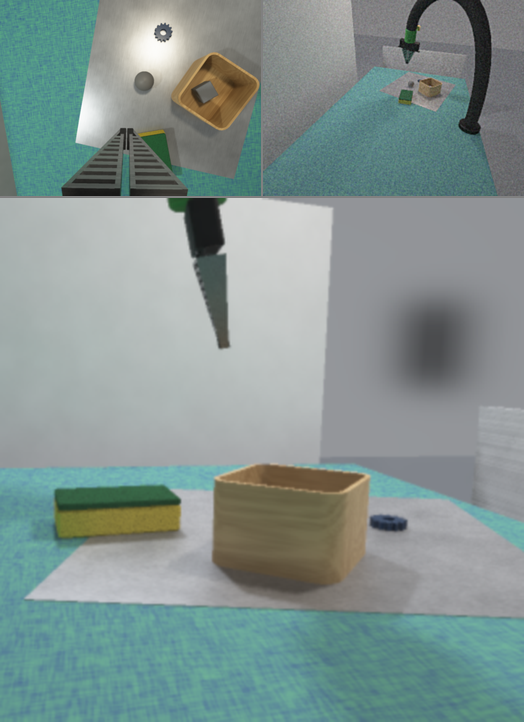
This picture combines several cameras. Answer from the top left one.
true distance the bin at (225, 84) to pixel (25, 189): 20 inches
the block at (204, 91) camera distance: 11 inches
the ball at (144, 81) z distance from camera: 12 inches
